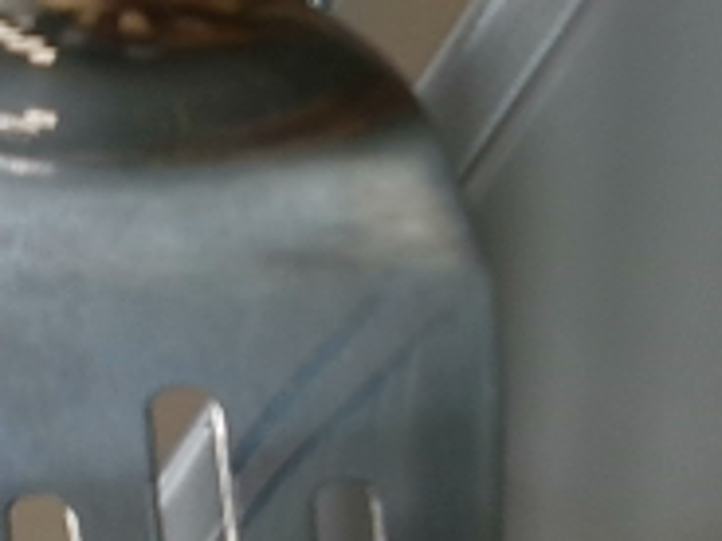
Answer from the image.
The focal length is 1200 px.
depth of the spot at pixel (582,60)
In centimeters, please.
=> 11.5 centimeters
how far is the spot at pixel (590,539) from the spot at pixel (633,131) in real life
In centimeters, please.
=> 4.7 centimeters
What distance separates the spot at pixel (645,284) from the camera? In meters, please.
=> 0.125 meters
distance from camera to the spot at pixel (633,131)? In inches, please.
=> 4.7 inches
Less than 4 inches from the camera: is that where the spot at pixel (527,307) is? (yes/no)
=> No
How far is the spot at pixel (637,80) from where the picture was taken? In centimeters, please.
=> 11.7 centimeters
